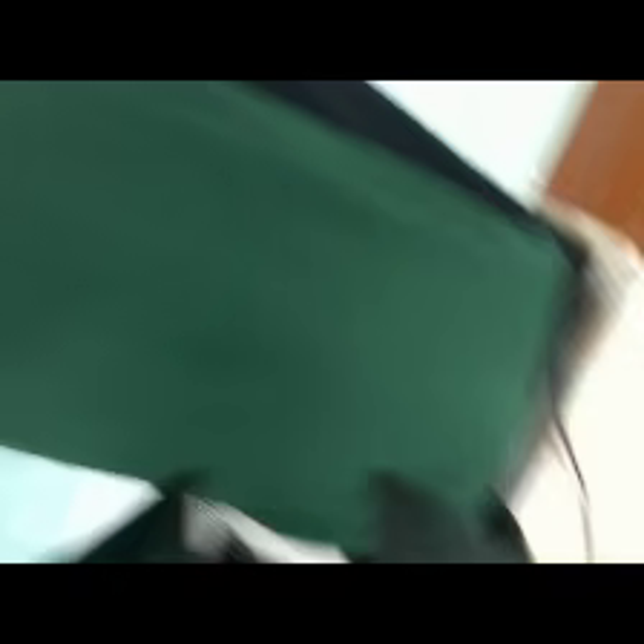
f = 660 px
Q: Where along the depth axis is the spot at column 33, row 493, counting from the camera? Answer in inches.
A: 15.6 in
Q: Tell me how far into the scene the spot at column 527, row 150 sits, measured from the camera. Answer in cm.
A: 37.9 cm
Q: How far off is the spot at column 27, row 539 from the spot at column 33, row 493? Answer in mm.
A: 32 mm
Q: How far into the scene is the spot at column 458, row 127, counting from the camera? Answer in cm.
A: 36.7 cm
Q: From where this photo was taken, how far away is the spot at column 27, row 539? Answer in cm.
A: 40.4 cm
